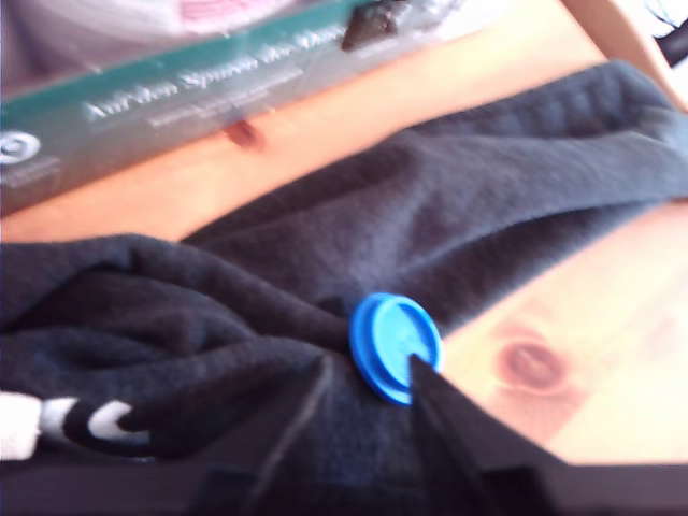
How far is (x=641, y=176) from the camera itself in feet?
0.643

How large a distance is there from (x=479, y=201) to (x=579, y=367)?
0.086 meters

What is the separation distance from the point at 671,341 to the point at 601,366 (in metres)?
0.041

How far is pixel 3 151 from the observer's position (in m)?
0.127

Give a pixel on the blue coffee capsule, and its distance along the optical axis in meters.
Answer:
(392, 344), 0.145 meters

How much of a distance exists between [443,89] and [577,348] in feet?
0.411

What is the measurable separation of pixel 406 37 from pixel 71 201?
0.139 metres

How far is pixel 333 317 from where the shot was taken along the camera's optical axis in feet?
0.475

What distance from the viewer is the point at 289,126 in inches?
7.56

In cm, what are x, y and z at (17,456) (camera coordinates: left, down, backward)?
(6.8, 4.1, -10.0)

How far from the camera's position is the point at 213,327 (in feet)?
0.402

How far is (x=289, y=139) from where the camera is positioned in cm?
19.0

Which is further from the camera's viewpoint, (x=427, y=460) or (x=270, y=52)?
(x=270, y=52)

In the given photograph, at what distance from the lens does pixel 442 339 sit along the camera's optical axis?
174mm

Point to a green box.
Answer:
(161, 102)

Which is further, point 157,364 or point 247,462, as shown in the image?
point 157,364

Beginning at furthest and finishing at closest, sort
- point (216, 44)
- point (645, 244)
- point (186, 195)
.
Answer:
point (645, 244) > point (186, 195) > point (216, 44)

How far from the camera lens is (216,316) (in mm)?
124

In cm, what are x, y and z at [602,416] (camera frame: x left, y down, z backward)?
(-9.8, 6.2, -18.9)
